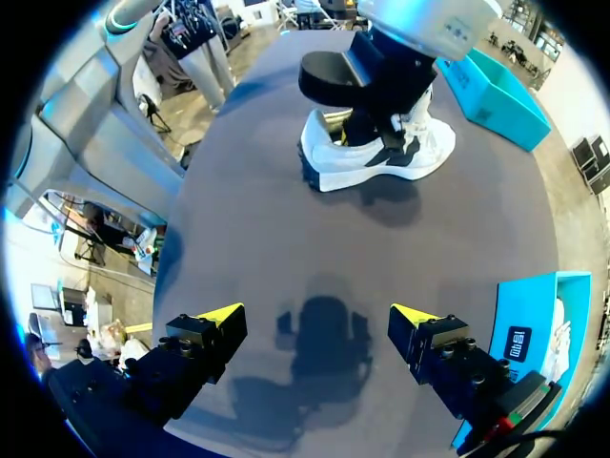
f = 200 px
Is point (246,181) further back in the scene than point (453,311)? (yes/no)
yes
I need to know which is nearer the camera, point (419,338) or point (343,170).
In the comparison between point (419,338) and point (343,170), the closer to the camera is point (419,338).
Tell me the distance from the viewpoint to point (183,253). Give it in cm.
The distance from the camera to point (183,253) is 30.2 cm.
Estimate how far from the lens point (175,306) is. Give it in cm.
From the lens, point (175,306) is about 27.7 cm away.
Estimate the camera's range to point (367,244). Give it in cm.
The picture puts point (367,244) at a depth of 28.8 cm.
Can you measure point (453,311) to point (183,253) (cm)?
The Euclidean distance from point (453,311) to point (183,253) measures 46.9 cm.
